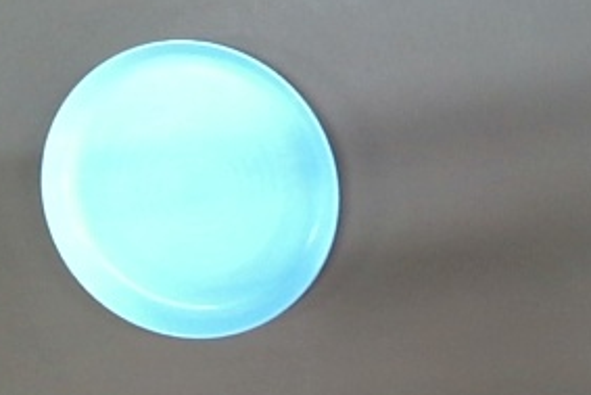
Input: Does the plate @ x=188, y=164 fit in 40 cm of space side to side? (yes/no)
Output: Yes.
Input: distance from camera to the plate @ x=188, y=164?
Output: 50.2 cm.
